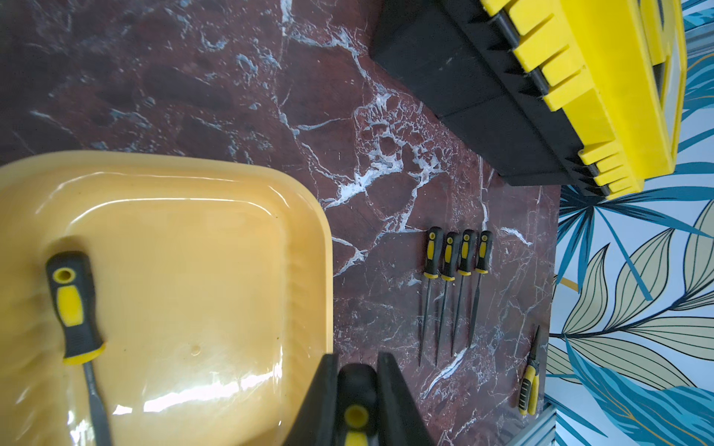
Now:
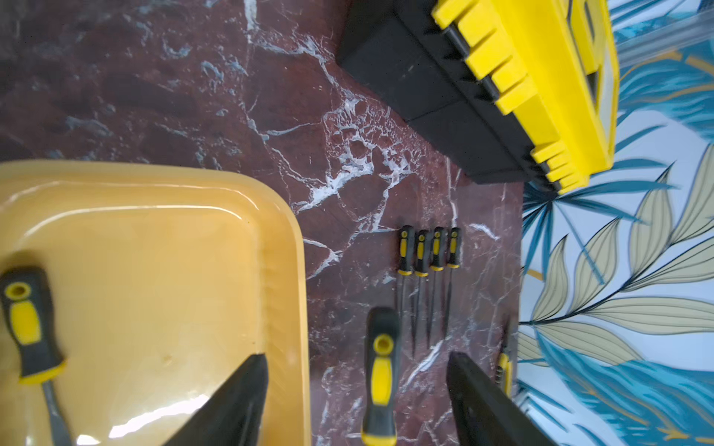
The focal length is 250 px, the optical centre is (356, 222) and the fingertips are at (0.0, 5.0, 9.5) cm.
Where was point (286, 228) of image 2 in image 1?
[315, 224]
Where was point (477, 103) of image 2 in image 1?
[522, 98]
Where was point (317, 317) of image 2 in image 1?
[340, 316]
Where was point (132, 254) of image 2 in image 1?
[167, 244]
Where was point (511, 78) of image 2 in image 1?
[565, 70]
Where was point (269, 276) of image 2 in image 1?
[295, 272]
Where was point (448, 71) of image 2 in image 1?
[491, 64]
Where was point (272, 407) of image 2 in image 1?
[291, 402]
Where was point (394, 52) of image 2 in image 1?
[432, 43]
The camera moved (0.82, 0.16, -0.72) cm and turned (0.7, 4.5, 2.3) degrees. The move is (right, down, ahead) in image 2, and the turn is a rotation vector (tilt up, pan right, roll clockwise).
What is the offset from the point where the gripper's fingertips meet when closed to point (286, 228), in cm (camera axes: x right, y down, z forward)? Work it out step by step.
In image 1: (315, 224)
Lens distortion: small
With the camera's turn undone = (315, 224) rotated by (-0.7, -4.5, -2.3) degrees = (295, 229)
Parallax in x = 295 - 286 = 9 px, too small to triangulate
Depth ≈ 17.9 cm
Right of the camera = (x - centre x) · depth / focal length = (286 - 356) · 17.9 / 250 = -5.0 cm
Down from the camera = (y - centre y) · depth / focal length = (228 - 222) · 17.9 / 250 = 0.4 cm
Offset = (right, down, depth) - fingertips = (-5.0, 0.4, 17.9) - (0.0, 5.0, 9.5) = (-5.0, -4.6, 8.4) cm
If I closed now, would that point be between the fingertips? no
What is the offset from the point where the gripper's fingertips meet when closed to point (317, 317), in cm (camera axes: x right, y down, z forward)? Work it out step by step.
In image 1: (340, 316)
Lens distortion: small
With the camera's turn undone = (340, 316) rotated by (-0.7, -4.5, -2.3) degrees = (324, 321)
Parallax in x = 324 - 317 = 7 px, too small to triangulate
Depth ≈ 26.3 cm
Right of the camera ≈ -4.2 cm
Down from the camera ≈ 9.4 cm
Offset = (right, down, depth) - fingertips = (-4.2, 9.4, 26.3) - (0.0, 5.0, 9.5) = (-4.2, 4.4, 16.8) cm
If I closed now, would that point be between the fingertips? no
